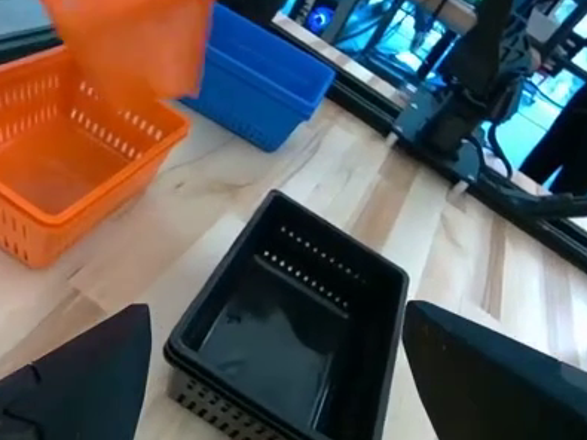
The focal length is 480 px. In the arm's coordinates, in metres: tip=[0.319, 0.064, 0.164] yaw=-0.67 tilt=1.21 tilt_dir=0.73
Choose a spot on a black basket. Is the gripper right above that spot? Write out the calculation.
Black basket: pixel (280, 350)
Going straight down, the gripper lands: below the picture
Gap right in the picture ≈ 0.093 m
Gap up in the picture ≈ 0.117 m
Picture right, in the arm's axes = (cos(yaw), sin(yaw)) = (cos(-0.67), sin(-0.67)) = (0.784, -0.621)
Picture up, in the arm's axes = (-sin(yaw), cos(yaw)) = (0.621, 0.784)
Move = gap right · picture right + gap up · picture up = 0.093 · (0.784, -0.621) + 0.117 · (0.621, 0.784) = (0.146, 0.034) m
New position = tip + move = (0.319, 0.064) + (0.146, 0.034) = (0.465, 0.098) m
Distance to move = √(0.146² + 0.034²) = 0.150 m
Lined up (within 0.02 m)? 0.150 ≥ 0.02, so no
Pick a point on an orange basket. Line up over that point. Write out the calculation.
Orange basket: pixel (36, 156)
Going straight down, the gripper lands: below the picture
Gap right in the picture ≈ -0.097 m
Gap up in the picture ≈ 0.231 m
Picture right, in the arm's axes = (cos(yaw), sin(yaw)) = (cos(-0.67), sin(-0.67)) = (0.784, -0.621)
Picture up, in the arm's axes = (-sin(yaw), cos(yaw)) = (0.621, 0.784)
Move = gap right · picture right + gap up · picture up = -0.097 · (0.784, -0.621) + 0.231 · (0.621, 0.784) = (0.067, 0.241) m
New position = tip + move = (0.319, 0.064) + (0.067, 0.241) = (0.386, 0.305) m
Distance to move = √(0.067² + 0.241²) = 0.250 m
Lined up before moving (within 0.02 m)? 0.250 ≥ 0.02, so no
